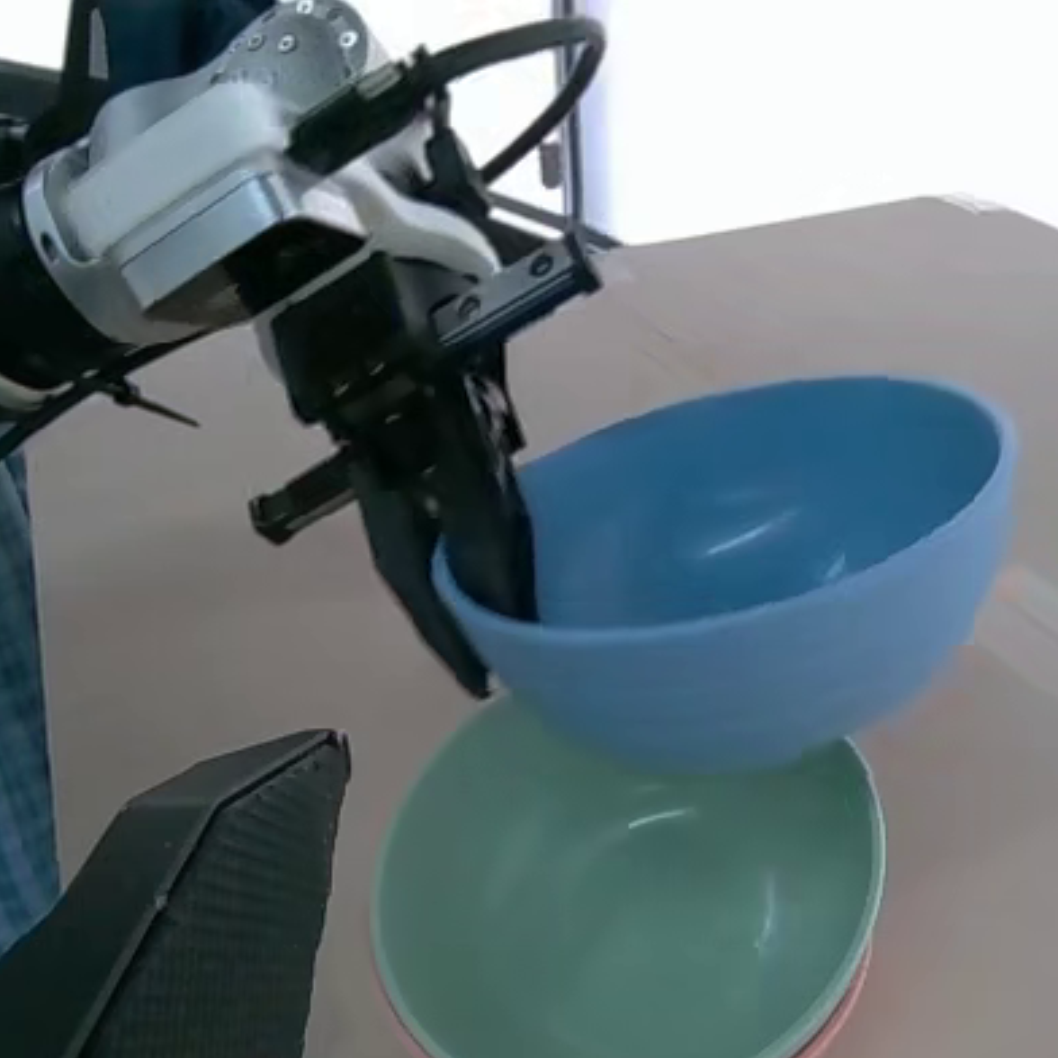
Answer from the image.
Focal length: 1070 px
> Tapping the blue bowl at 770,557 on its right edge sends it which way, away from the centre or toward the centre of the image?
Toward the centre.
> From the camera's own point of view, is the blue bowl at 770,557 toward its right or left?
Right.
